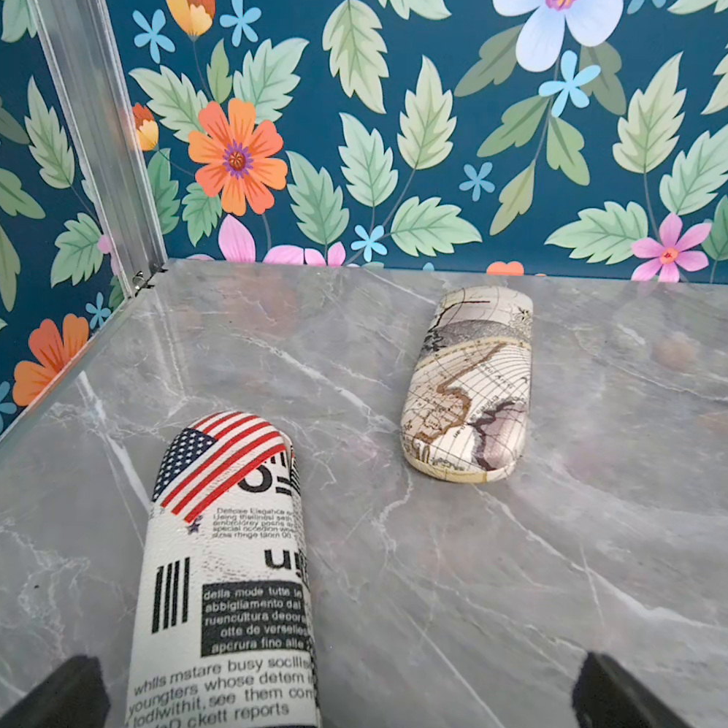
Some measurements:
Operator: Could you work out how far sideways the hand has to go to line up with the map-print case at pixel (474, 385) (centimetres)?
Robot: 6 right
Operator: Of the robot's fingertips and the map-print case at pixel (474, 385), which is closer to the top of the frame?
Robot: the map-print case at pixel (474, 385)
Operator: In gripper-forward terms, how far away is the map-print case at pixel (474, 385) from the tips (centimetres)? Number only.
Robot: 16
